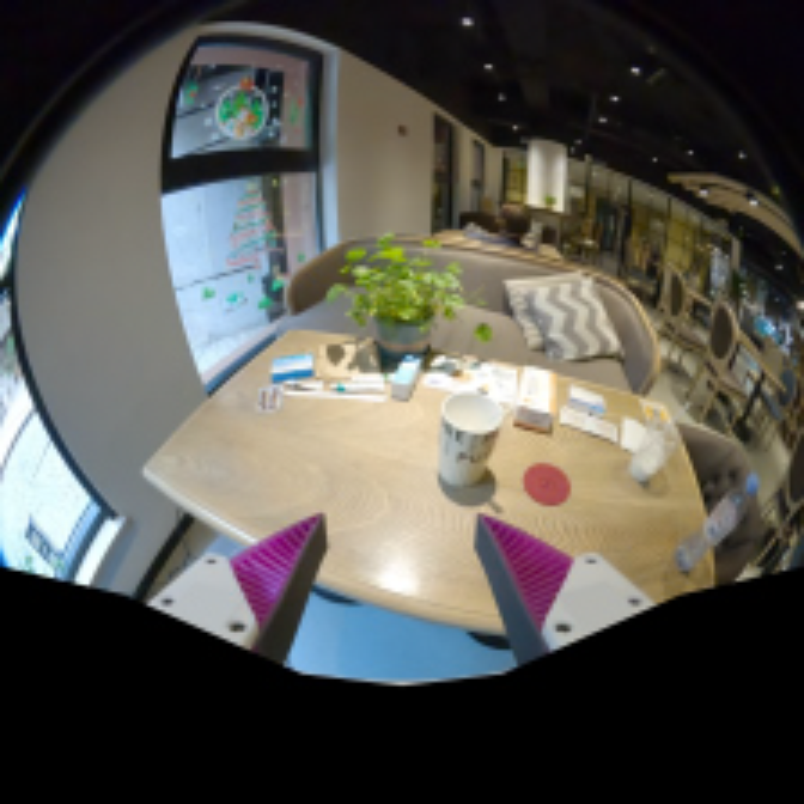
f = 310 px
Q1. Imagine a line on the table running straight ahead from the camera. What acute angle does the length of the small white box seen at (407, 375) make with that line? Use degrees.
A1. 15°

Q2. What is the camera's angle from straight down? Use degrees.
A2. 51°

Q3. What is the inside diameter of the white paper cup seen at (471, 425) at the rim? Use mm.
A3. 85 millimetres

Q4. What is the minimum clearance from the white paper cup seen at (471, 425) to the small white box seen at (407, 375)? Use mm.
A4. 168 millimetres

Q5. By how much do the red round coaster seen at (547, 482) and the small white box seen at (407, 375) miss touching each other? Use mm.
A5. 282 millimetres

